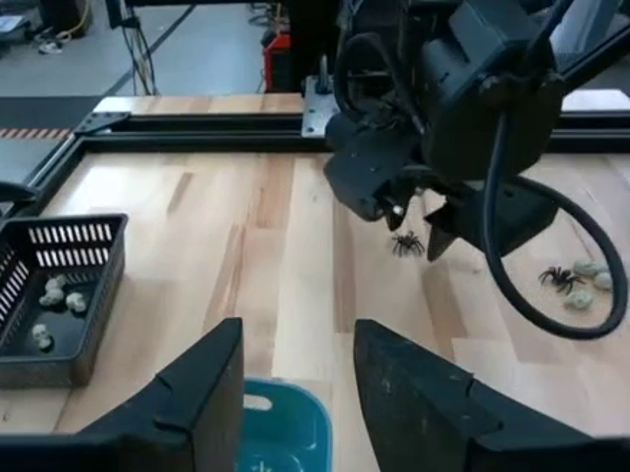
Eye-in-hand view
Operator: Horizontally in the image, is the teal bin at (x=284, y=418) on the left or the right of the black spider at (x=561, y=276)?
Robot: left
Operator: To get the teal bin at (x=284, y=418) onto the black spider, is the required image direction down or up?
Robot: up
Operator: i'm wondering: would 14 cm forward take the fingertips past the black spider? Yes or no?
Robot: no
